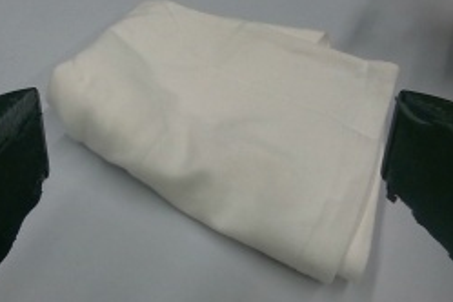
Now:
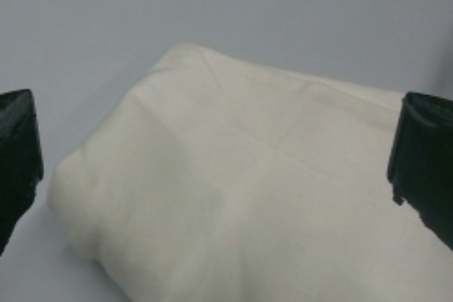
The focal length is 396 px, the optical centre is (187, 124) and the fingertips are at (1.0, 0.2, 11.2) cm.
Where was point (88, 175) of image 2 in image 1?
[78, 75]
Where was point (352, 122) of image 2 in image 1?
[276, 49]
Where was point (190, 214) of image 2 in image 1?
[155, 106]
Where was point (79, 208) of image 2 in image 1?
[71, 95]
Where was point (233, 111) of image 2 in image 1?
[188, 43]
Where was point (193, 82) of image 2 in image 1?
[158, 23]
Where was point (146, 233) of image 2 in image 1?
[122, 115]
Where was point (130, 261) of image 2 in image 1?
[110, 138]
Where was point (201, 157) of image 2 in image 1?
[163, 73]
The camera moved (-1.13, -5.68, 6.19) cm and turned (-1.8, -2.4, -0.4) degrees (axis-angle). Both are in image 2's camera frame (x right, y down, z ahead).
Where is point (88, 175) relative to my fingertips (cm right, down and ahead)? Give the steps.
Match in image 1: (78, 75)
Lens distortion: small
With the camera's turn undone = (78, 75) rotated by (1.8, 2.4, 0.4) degrees = (96, 62)
Shift in y = 62 - 175 = -113 px
Pixels from centre = 62 - 124 = -62 px
Depth = (focal length * move down - pixels from centre * move ahead) / shift = (396 * (-5.68) - (-62) * 6.19) / (-113) = (-2249.28 - (-383.78)) / (-113) = -1865.5 / (-113) = 16.5 cm
Right of the camera = (x - centre x) * depth / focal length = (88 - 187) * 16.5 / 396 = -4.1 cm
Down from the camera = (y - centre y) * depth / focal length = (175 - 124) * 16.5 / 396 = 2.1 cm
Offset = (right, down, depth) - fingertips = (-4.1, 2.1, 16.5) - (1.0, 0.2, 11.2) = (-5.1, 1.9, 5.3) cm
Between the fingers? no
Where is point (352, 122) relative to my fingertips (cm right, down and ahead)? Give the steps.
Match in image 1: (276, 49)
Lens distortion: small
With the camera's turn undone = (276, 49) rotated by (1.8, 2.4, 0.4) degrees = (295, 36)
Shift in y = 36 - 122 = -86 px
Pixels from centre = 36 - 124 = -88 px
Depth = (focal length * move down - pixels from centre * move ahead) / shift = (396 * (-5.68) - (-88) * 6.19) / (-86) = (-2249.28 - (-544.72)) / (-86) = -1704.56 / (-86) = 19.8 cm
Right of the camera = (x - centre x) * depth / focal length = (352 - 187) * 19.8 / 396 = 8.2 cm
Down from the camera = (y - centre y) * depth / focal length = (122 - 124) * 19.8 / 396 = -0.1 cm
Offset = (right, down, depth) - fingertips = (8.2, -0.1, 19.8) - (1.0, 0.2, 11.2) = (7.2, -0.3, 8.6) cm
Between the fingers? no
